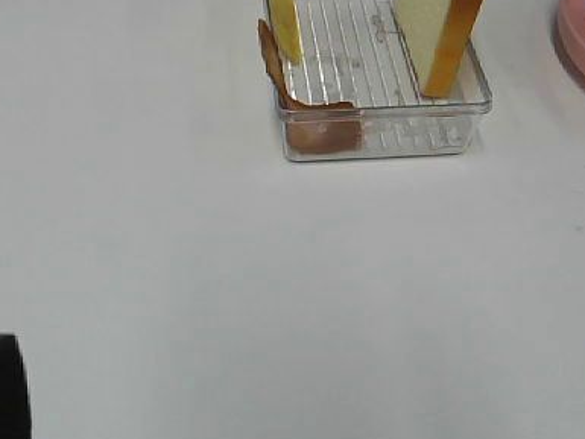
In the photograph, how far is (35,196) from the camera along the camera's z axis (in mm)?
455

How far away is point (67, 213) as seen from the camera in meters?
0.448

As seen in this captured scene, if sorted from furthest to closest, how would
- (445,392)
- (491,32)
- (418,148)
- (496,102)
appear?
(491,32) > (496,102) > (418,148) > (445,392)

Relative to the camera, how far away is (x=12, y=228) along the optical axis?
440mm

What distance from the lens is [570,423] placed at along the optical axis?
0.379 meters

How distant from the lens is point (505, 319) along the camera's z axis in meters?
0.415

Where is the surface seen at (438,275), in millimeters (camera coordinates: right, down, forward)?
(84, 32, 431)

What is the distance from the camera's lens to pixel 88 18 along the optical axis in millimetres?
561

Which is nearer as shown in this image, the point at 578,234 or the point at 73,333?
the point at 73,333

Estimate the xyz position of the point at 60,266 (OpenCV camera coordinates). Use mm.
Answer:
(-130, 26, 425)

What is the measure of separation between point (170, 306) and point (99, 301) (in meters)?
0.038

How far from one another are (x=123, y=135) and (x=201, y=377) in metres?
0.180

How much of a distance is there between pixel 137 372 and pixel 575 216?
27.6cm

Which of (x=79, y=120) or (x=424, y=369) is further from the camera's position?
(x=79, y=120)

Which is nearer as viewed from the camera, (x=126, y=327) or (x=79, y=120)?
(x=126, y=327)

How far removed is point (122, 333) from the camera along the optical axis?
401mm

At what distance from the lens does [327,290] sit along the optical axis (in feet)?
1.383

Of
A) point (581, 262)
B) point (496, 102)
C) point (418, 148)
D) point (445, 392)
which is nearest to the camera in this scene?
point (445, 392)

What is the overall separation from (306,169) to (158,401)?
6.85 inches

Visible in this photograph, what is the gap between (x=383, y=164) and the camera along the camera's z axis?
0.483 meters

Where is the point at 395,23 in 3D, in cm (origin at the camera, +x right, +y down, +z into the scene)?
(8.0, -15.2, 57.2)

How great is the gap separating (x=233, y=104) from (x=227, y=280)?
0.144m

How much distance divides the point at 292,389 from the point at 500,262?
0.147 meters
